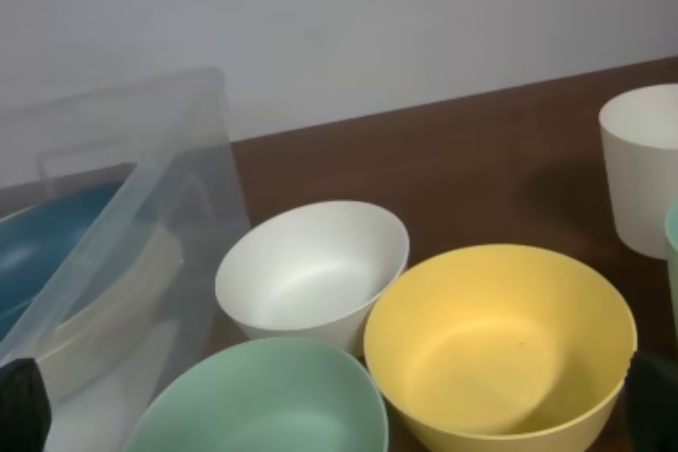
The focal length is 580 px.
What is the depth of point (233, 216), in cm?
44.0
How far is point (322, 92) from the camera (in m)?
0.617
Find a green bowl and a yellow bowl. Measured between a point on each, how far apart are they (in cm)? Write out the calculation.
Green bowl: at (262, 429), depth ≈ 29.6 cm
Yellow bowl: at (500, 329), depth ≈ 31.7 cm
Gap across the image ≈ 13.8 cm
Depth gap = 31.7 − 29.6 = 2.1 cm
Straight-line distance = √(gap across the image² + depth gap²) = √(13.8² + 2.1²) = 14.0 cm
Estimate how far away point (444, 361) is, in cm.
31.1
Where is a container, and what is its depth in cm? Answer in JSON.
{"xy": [136, 136], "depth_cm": 44.1}
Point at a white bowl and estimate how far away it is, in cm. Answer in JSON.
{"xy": [304, 272], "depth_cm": 40.1}
